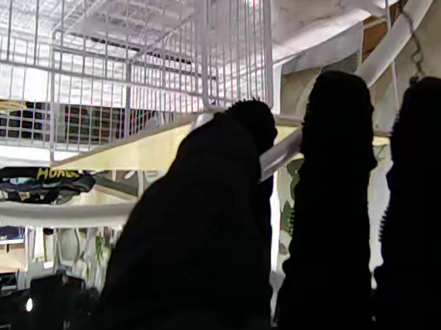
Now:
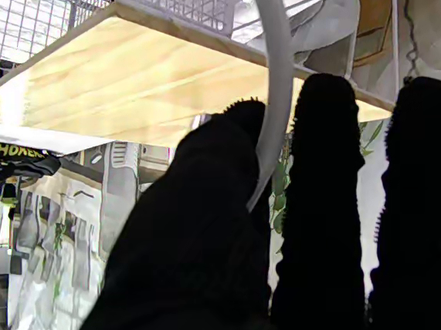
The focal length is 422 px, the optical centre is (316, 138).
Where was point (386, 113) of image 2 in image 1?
[385, 140]
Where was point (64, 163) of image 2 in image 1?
[98, 180]
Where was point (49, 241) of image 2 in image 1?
[90, 253]
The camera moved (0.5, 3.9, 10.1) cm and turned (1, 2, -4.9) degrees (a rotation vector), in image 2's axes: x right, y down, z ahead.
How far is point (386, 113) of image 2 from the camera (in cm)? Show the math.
Same point in image 1: (385, 140)
Lens distortion: small
With the camera's turn undone = (385, 140) rotated by (-1, -2, 4.9) degrees = (369, 153)
Shift in y = 153 - 113 = 40 px
Pixels from centre = 153 - 138 = 15 px
Depth = (focal length × move down - pixels from centre × move ahead) / shift = (422 × 3.9 - 15 × 10.1) / 40 = (1645.8 - 151.5) / 40 = 1494.3 / 40 = 37.4 cm
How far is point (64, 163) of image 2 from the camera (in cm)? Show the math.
Same point in image 1: (98, 180)
Lens distortion: small
With the camera's turn undone = (98, 180) rotated by (-1, -2, 4.9) degrees = (75, 169)
Shift in x = 75 - 64 = 11 px
Pixels from centre = 75 - 316 = -241 px
Depth = (focal length × move right - pixels from centre × move ahead) / shift = (422 × 0.5 - (-241) × 10.1) / 11 = (211 - (-2434.1)) / 11 = 2645.1 / 11 = 240.5 cm
